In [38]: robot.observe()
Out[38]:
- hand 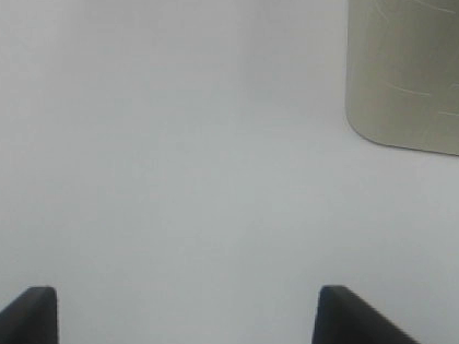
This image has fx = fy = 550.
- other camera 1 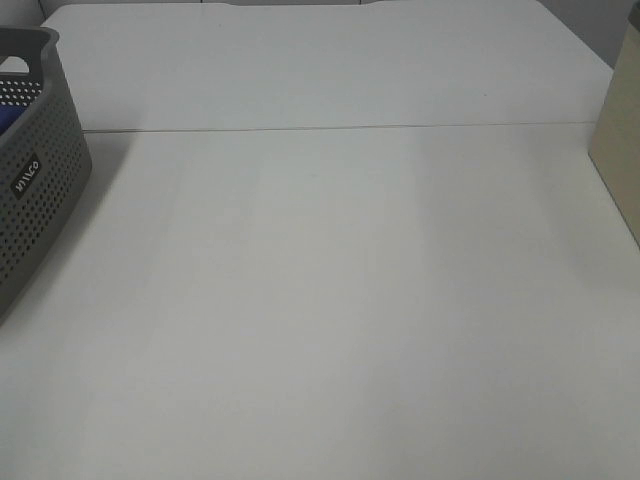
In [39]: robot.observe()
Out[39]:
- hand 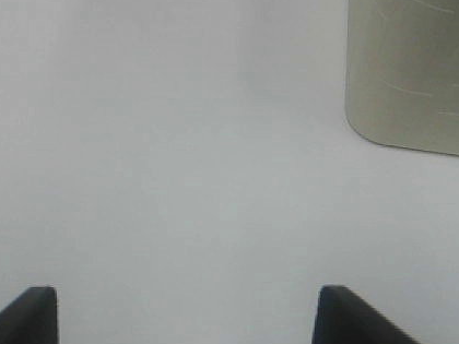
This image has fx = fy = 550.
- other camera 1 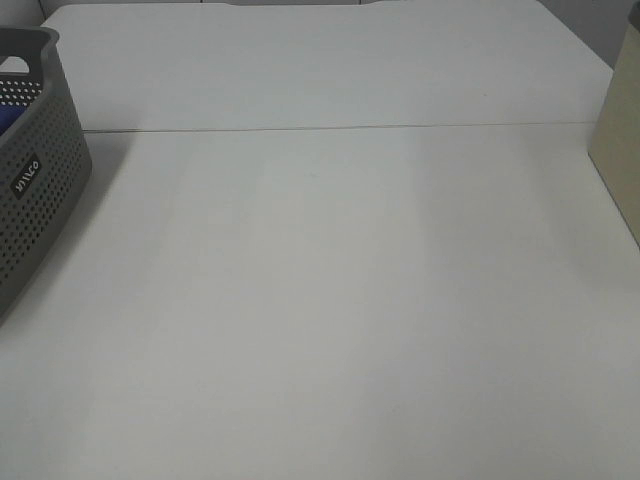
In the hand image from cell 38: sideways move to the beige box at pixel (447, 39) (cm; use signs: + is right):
+15.7
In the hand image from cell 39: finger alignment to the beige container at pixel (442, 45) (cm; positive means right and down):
[+15.6, -3.3]
